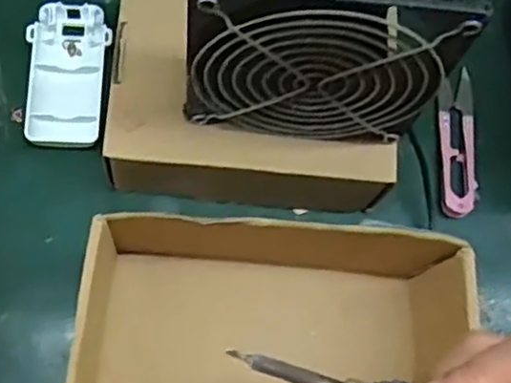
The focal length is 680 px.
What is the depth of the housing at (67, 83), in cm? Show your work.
Edges: (69, 4), (66, 148)
True size ~ 9.2 cm
Apparent size = sqrt((69 - 66)**2 + (148 - 4)**2) = 144 px
Depth = focal length * true size / apparent size = 680 * 9.2 / 144 = 43.4 cm
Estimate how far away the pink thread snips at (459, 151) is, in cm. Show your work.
Edges: (460, 66), (468, 215)
True size ~ 9.5 cm
Apparent size = sqrt((468 - 460)**2 + (215 - 66)**2) = 149 px
Depth = focal length * true size / apparent size = 680 * 9.5 / 149 = 43.4 cm
